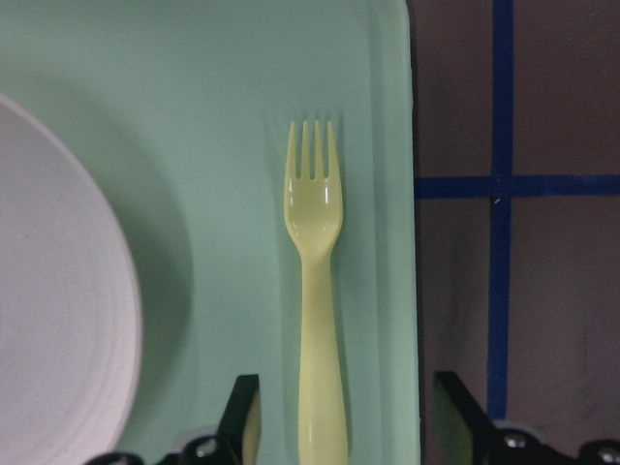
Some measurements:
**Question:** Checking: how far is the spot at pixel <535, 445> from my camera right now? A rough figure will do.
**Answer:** around 11 cm

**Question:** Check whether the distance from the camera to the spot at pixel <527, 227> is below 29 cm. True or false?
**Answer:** true

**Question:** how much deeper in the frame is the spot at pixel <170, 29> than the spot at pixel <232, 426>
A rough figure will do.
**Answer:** around 7 cm

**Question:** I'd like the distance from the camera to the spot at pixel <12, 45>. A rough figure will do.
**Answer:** around 18 cm

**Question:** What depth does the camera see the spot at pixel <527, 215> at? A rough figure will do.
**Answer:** around 21 cm

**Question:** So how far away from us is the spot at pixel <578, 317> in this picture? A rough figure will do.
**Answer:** around 21 cm

